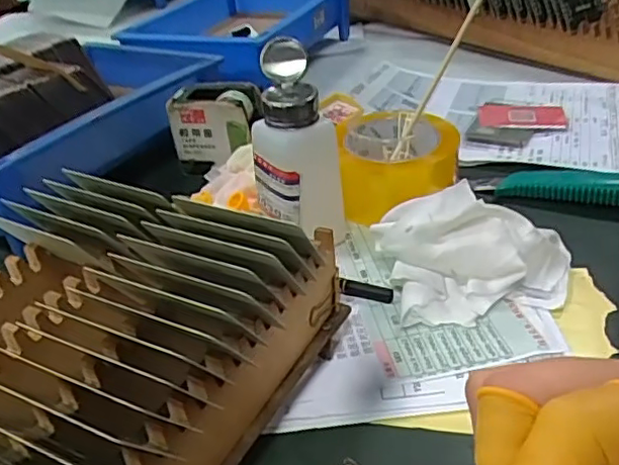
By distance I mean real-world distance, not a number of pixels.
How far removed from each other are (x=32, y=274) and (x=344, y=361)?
198mm

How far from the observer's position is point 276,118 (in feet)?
1.364

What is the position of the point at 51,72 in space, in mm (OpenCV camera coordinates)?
(-231, -143, 544)

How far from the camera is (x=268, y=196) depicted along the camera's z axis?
45.0cm

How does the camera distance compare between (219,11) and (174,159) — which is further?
(219,11)

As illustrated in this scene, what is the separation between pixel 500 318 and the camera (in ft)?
1.301

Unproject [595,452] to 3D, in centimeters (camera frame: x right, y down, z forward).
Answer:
(6.8, 5.2, 14.5)

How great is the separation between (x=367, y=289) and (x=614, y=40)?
1.557 ft

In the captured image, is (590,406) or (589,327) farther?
(589,327)

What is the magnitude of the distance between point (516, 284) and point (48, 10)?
0.968 m

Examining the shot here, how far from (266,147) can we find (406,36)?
0.522 metres

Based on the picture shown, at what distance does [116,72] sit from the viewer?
2.311 feet

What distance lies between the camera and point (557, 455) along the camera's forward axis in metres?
0.147

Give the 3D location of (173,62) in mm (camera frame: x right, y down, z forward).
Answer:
(-148, -185, 661)

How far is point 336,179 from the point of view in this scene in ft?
1.531

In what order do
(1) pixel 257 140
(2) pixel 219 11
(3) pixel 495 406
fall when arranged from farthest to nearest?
(2) pixel 219 11 → (1) pixel 257 140 → (3) pixel 495 406

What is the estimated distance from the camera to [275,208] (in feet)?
1.477

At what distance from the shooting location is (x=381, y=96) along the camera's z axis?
636 millimetres

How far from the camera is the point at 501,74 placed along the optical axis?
0.732m

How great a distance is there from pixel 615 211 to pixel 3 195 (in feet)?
1.567

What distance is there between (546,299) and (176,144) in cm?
35.7

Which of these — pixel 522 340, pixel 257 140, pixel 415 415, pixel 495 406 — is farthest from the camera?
pixel 257 140

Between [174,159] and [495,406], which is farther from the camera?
[174,159]
